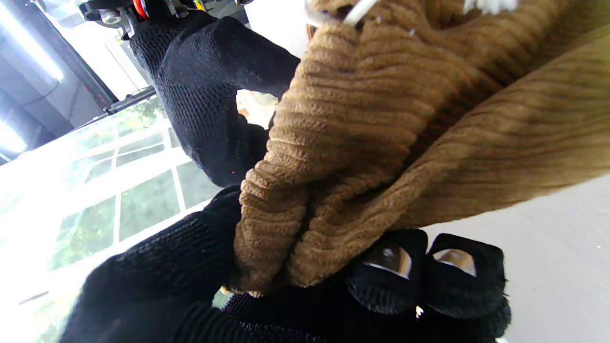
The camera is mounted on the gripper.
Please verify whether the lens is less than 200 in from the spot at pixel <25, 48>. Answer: yes
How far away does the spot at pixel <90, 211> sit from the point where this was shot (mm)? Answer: 667 mm
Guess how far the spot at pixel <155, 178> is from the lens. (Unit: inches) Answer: 28.2 in
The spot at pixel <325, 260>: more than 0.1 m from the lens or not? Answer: no
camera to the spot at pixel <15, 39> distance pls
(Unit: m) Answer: 2.285 m
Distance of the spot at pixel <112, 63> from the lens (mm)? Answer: 2456 mm
